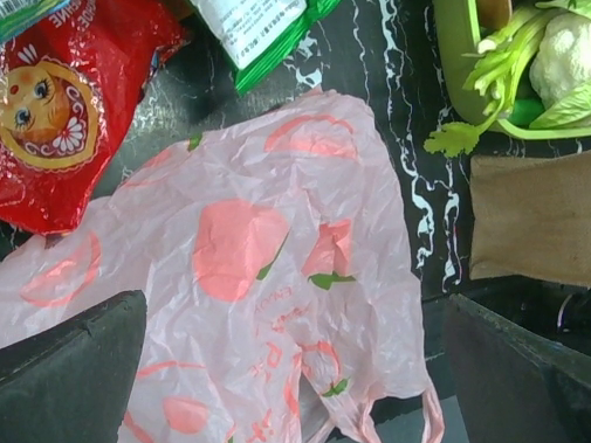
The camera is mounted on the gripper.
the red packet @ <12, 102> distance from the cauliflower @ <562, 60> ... 48.7 centimetres
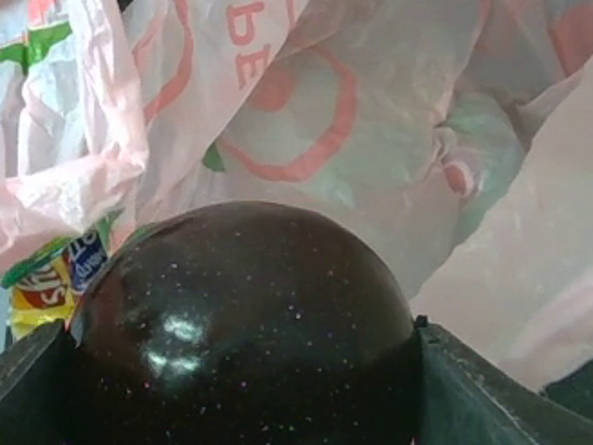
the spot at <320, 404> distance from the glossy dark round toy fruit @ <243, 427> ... 1.2 centimetres
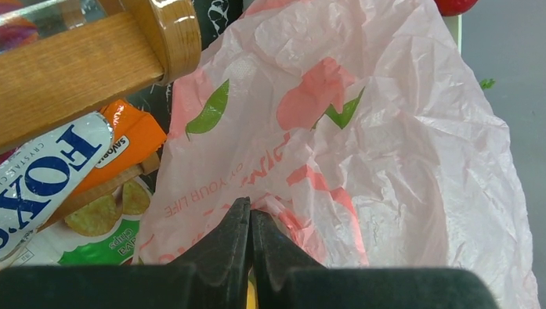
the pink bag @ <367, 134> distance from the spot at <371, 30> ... 7.5 centimetres
